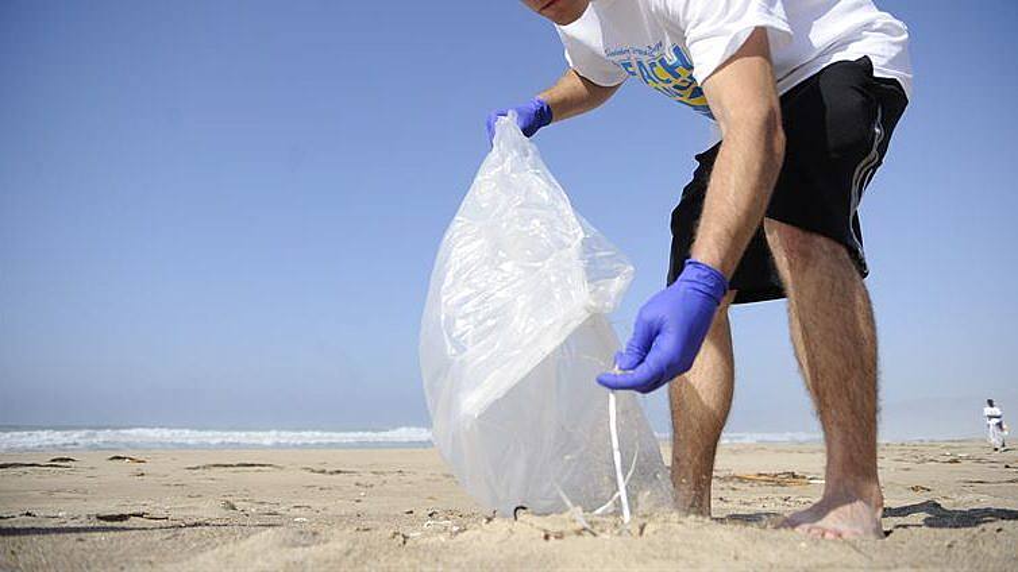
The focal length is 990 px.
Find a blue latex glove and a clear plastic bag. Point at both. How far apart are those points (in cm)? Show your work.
Blue latex glove: pixel (668, 331), depth: about 138.9 cm
Clear plastic bag: pixel (531, 348), depth: about 158.9 cm
Gap across the image: about 19.2 cm
Depth gap = 158.9 - 138.9 = 20.0 cm
Distance = sqrt(gap across the image^2 + depth gap^2) = sqrt(19.2^2 + 20.0^2) = 27.7 cm
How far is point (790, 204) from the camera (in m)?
1.62
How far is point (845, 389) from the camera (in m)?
1.55
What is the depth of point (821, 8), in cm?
170.5
